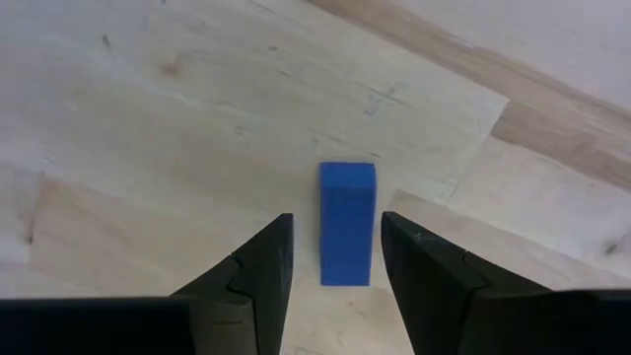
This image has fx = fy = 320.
[request] How far is the blue eraser block at pixel (347, 177) from the end of the gripper fingers?
[reply] 1.9 cm
